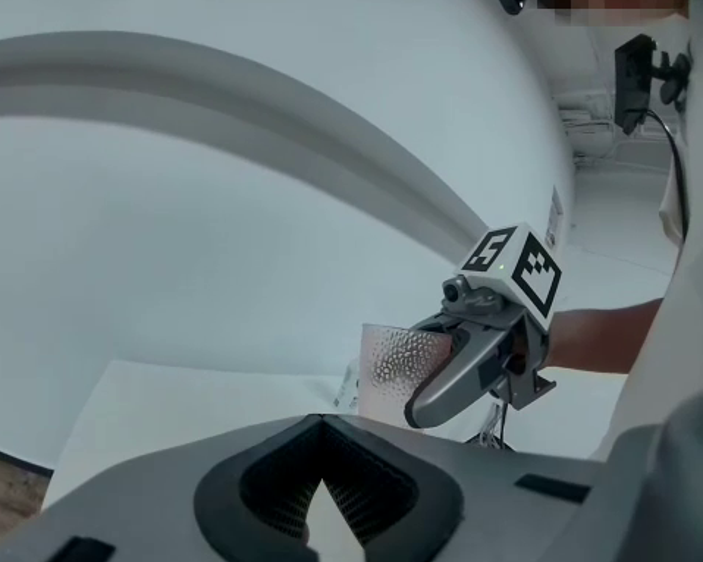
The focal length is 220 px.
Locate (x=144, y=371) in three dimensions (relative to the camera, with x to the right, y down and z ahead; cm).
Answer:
(-49.6, 21.0, 36.9)

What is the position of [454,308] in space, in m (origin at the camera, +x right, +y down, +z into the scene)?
(0.102, 0.026, 0.211)

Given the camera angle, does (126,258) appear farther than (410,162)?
No

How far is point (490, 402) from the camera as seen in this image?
1759 mm

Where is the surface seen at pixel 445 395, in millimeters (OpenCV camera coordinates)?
(64, 74, 132)

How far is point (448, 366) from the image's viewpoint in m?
0.15

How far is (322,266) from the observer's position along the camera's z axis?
2.198ft

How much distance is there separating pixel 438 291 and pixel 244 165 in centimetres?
89.4

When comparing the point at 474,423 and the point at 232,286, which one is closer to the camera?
the point at 232,286

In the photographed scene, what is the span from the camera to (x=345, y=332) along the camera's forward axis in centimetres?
76.0

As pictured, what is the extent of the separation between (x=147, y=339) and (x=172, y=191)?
39.2cm

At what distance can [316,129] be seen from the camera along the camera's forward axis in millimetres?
578

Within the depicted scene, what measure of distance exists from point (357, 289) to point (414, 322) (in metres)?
0.35

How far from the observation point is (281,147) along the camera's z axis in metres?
0.54

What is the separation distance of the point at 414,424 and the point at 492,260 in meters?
0.14

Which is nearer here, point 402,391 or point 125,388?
point 402,391

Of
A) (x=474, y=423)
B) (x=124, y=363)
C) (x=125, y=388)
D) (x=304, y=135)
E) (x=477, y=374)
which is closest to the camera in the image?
(x=477, y=374)

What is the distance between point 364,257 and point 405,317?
0.34 m

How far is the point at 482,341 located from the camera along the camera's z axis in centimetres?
15.4

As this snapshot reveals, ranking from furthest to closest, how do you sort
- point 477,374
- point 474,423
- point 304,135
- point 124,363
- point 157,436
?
1. point 474,423
2. point 304,135
3. point 124,363
4. point 157,436
5. point 477,374

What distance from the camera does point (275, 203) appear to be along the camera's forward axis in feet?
1.85

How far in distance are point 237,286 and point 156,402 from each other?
0.34 meters

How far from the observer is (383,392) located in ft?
0.52
